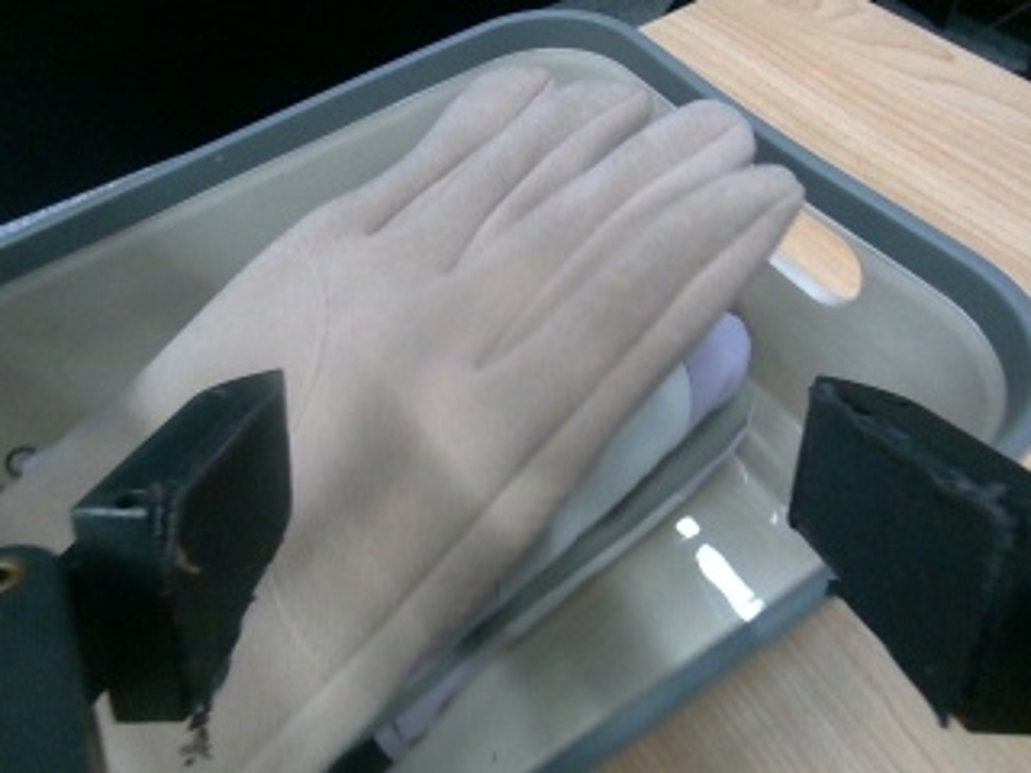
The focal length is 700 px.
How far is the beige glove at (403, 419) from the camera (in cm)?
14.7
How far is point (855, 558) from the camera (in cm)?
8.4
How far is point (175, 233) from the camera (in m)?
0.219
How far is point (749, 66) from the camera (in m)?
0.344
